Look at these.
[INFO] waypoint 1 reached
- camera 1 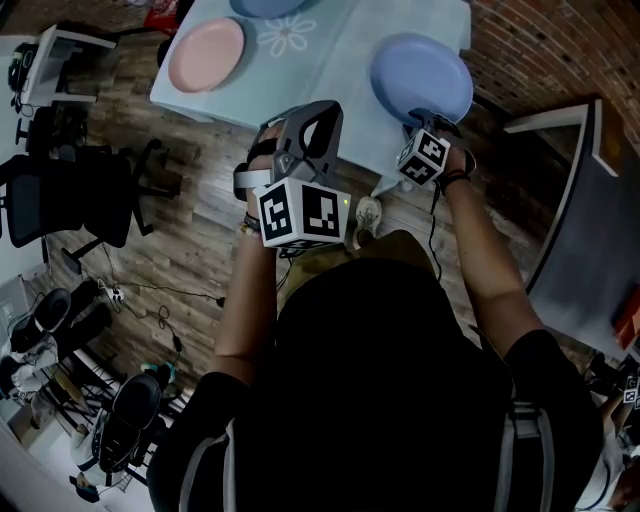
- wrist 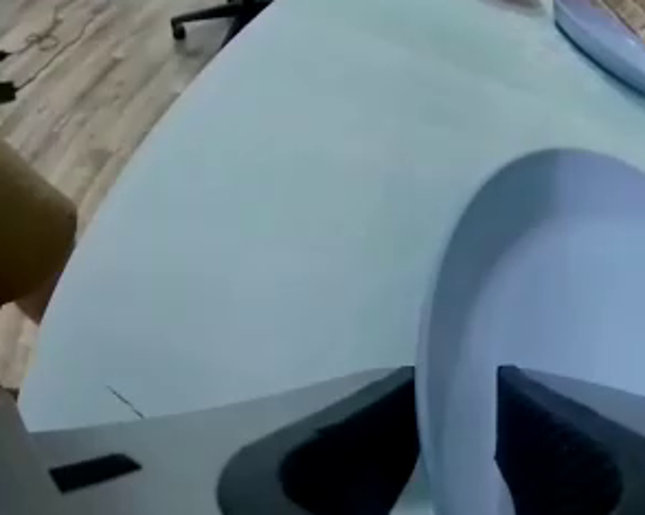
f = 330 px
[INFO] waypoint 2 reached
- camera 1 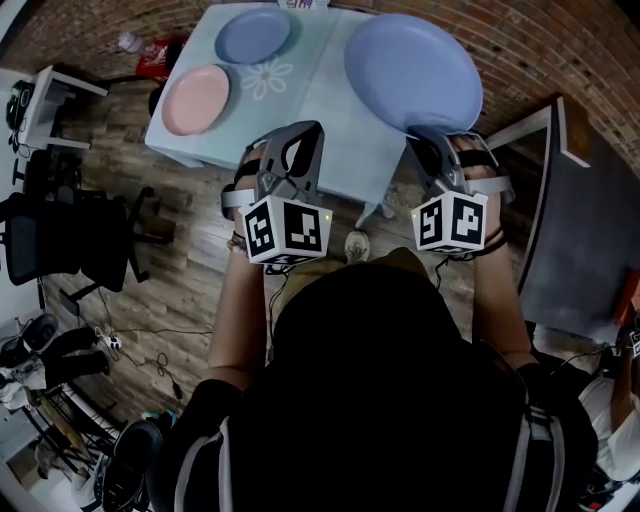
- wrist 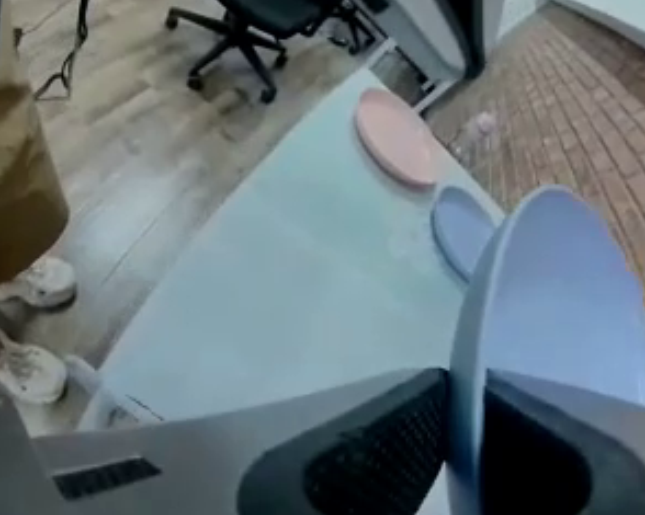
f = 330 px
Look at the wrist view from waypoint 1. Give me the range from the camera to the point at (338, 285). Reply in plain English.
Depth: 0.138 m.
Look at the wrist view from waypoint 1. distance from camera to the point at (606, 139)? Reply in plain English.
It's 0.207 m away.
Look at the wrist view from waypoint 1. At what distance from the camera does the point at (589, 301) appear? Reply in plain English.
0.128 m or so.
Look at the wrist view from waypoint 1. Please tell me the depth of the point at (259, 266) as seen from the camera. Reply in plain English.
Depth: 0.140 m.
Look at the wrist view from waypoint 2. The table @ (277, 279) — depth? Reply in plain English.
I'd say 0.424 m.
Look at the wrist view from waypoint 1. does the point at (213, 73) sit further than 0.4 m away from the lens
no
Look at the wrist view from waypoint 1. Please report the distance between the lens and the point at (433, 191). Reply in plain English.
The camera is 0.162 m from the point at (433, 191).
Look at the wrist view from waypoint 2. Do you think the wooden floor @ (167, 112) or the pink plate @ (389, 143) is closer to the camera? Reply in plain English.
The pink plate, by the look of it.
